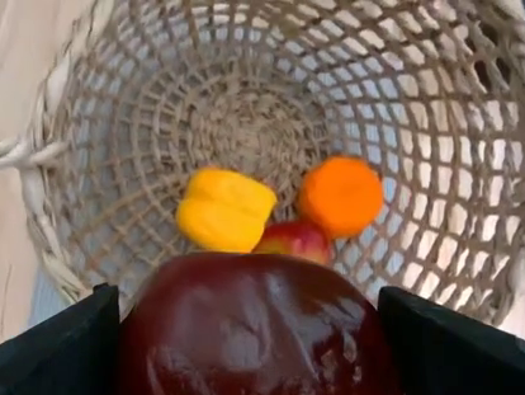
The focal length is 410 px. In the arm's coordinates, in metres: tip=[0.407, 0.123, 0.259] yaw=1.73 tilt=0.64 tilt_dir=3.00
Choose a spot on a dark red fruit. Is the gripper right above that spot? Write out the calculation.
Dark red fruit: pixel (258, 362)
Where the gripper would land: (256, 301)
Gap right in the image ≈ -0.006 m
Gap up in the image ≈ -0.014 m
Image right, in the arm's axes = (cos(yaw), sin(yaw)) = (cos(1.73), sin(1.73)) = (-0.159, 0.987)
Image up, in the arm's axes = (-sin(yaw), cos(yaw)) = (-0.987, -0.159)
Move = gap right * image right + gap up * image up = -0.006 * (-0.159, 0.987) + (-0.014) * (-0.987, -0.159) = (0.015, -0.004) m
Target = tip + move = (0.407, 0.123) + (0.015, -0.004) = (0.422, 0.119) m
Distance to move = sqrt(0.015^2 + (-0.004)^2) = 0.016 m
Lined up (within 0.02 m)? 0.016 < 0.02, so yes
